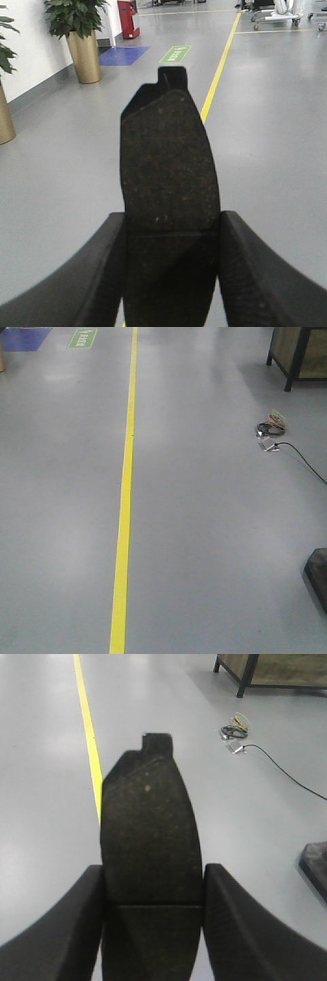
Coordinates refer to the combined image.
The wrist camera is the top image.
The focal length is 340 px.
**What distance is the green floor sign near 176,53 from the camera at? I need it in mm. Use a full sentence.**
The green floor sign near 176,53 appears at a camera distance of 4276 mm.

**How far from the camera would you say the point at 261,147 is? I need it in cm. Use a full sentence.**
Seen from the camera, the point at 261,147 lies at a depth of 216.9 cm.

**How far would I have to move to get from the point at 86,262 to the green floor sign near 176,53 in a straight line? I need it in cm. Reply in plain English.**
Straight-line distance, the point at 86,262 to the green floor sign near 176,53: 443.1 cm.

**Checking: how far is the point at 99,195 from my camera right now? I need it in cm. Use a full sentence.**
The point at 99,195 lies at roughly 188.8 cm from the camera.

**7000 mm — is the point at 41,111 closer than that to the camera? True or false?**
True

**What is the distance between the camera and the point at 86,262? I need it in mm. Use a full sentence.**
In this image, the depth of the point at 86,262 is roughly 90 mm.

